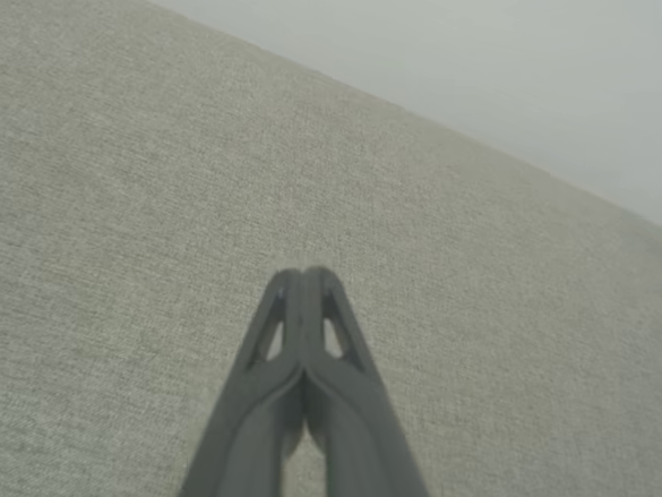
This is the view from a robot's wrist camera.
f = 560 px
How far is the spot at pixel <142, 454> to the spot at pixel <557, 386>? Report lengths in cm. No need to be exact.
It's about 20 centimetres.
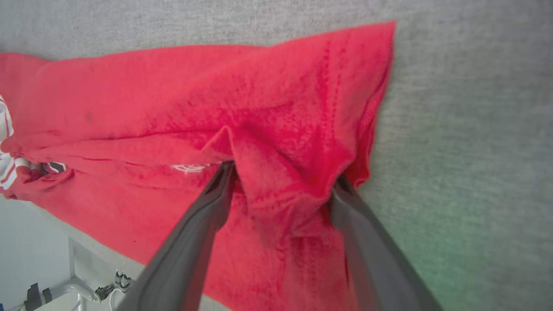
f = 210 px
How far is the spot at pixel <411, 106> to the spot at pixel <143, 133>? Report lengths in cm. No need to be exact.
It's about 14 centimetres.
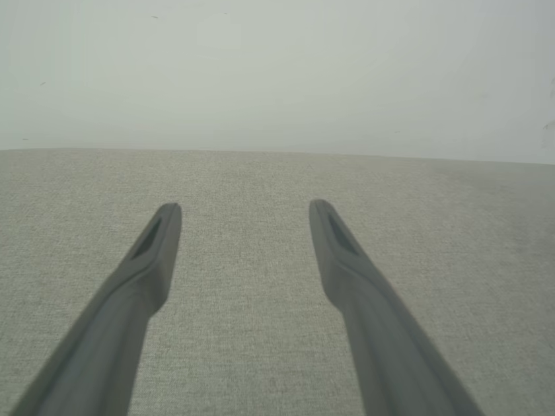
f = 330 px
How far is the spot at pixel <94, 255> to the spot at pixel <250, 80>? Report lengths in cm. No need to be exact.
It's about 44 centimetres.
